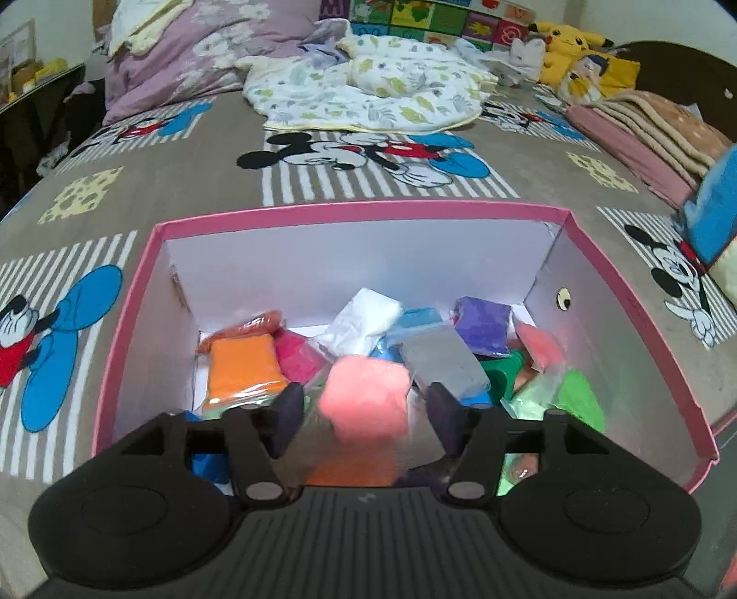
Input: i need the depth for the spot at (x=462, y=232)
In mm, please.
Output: approximately 219 mm
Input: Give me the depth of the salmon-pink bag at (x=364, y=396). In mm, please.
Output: approximately 150 mm
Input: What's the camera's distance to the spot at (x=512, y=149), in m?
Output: approximately 0.572 m
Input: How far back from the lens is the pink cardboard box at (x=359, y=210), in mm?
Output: approximately 195 mm
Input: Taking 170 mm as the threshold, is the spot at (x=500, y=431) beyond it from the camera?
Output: no
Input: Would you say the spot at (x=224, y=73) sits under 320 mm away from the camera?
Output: no
